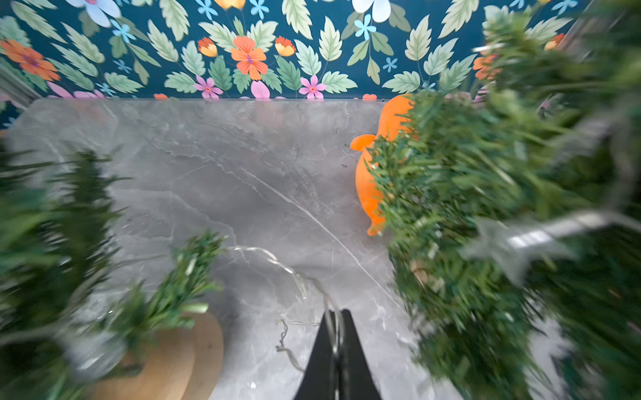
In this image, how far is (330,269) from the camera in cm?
33.2

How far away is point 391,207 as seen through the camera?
0.144 meters

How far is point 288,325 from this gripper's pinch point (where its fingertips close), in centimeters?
24.2

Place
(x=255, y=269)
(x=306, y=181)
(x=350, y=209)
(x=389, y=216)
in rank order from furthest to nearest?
(x=306, y=181) > (x=350, y=209) > (x=255, y=269) > (x=389, y=216)

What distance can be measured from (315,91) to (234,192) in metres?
0.271

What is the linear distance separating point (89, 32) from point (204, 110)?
0.747 feet

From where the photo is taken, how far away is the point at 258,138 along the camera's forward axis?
1.527ft

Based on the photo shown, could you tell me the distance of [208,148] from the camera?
459 mm

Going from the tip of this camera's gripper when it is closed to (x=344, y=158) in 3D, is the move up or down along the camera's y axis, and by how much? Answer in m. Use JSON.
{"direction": "up", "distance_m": 0.115}

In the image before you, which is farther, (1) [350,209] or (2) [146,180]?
(2) [146,180]

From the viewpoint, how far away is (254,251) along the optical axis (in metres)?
0.351

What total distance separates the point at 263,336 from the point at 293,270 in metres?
0.087

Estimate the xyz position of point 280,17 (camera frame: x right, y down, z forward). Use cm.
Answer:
(-8.9, -29.4, 39.7)

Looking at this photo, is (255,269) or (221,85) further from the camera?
(221,85)

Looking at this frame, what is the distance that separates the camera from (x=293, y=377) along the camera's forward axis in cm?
27.4

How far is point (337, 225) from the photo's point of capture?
36.4 cm

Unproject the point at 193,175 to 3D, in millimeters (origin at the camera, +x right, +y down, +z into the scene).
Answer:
(-262, -34, 428)

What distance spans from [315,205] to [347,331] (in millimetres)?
310

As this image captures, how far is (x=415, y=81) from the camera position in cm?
45.7

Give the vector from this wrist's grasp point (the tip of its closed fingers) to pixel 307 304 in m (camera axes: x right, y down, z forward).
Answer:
(-0.033, 0.092, 0.217)

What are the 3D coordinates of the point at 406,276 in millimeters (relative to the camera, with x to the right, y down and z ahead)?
(49, 49, 145)

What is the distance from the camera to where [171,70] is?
0.494m

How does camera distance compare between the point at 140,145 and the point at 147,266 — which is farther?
the point at 140,145

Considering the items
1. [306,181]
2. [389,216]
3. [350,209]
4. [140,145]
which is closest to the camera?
[389,216]

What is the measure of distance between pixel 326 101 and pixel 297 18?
156mm

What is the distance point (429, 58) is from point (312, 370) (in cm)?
49.4

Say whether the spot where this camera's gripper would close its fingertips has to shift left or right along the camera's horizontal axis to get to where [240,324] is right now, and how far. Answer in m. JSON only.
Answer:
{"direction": "left", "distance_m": 0.123}
